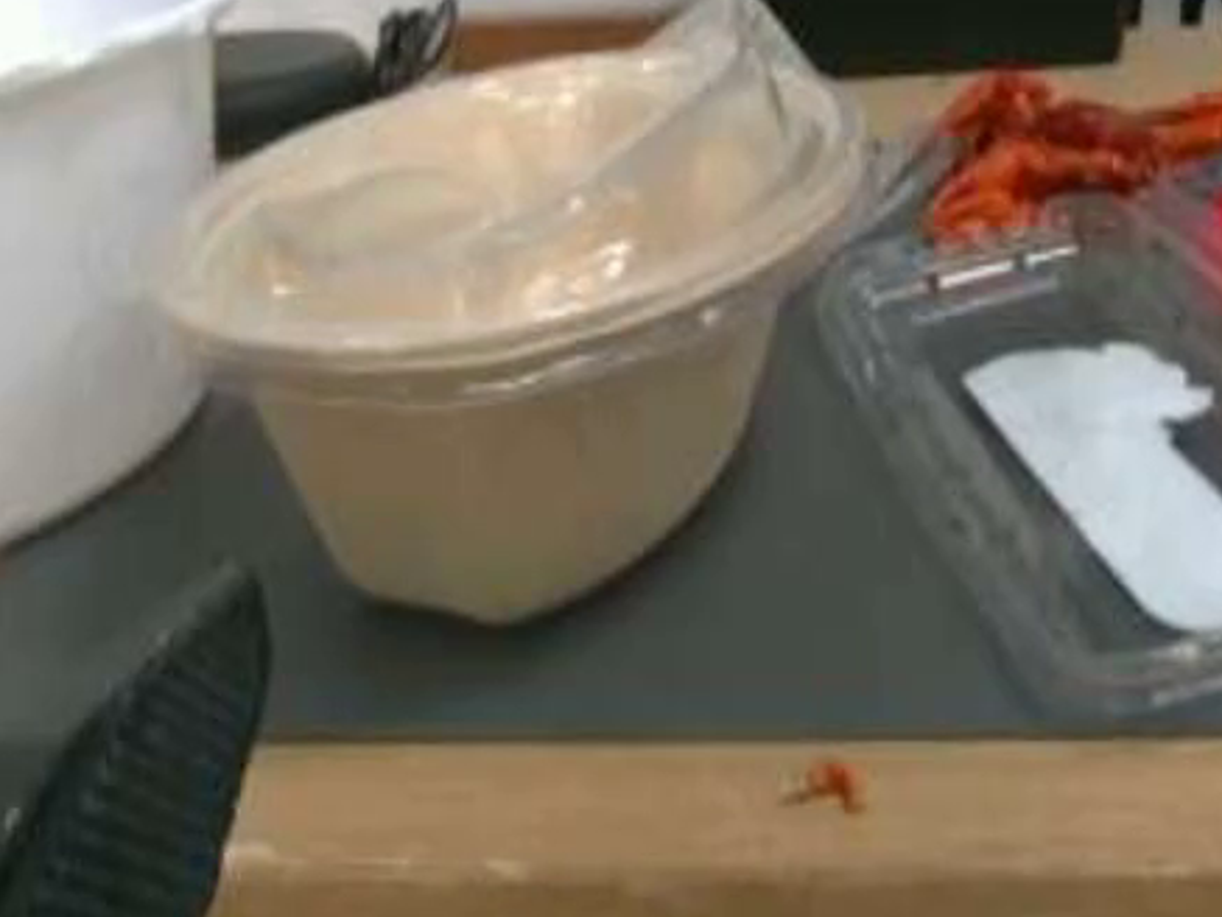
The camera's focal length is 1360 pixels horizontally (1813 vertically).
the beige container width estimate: 0.15 m
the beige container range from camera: 0.26 m
